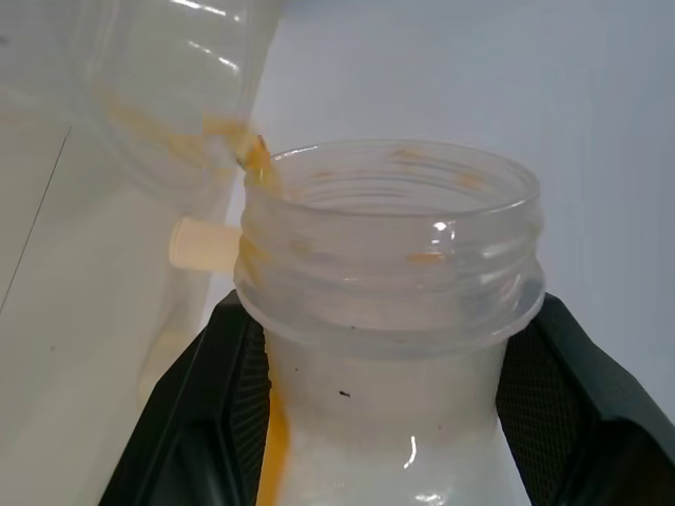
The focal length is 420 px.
* **the spot at [535, 335] observed depth (cm):** 7.1
* **3D dist the spot at [312, 425] to the spot at [535, 335] (cm):** 4.4
* **Euclidean the spot at [225, 382]–the spot at [359, 378] (cm):** 2.3
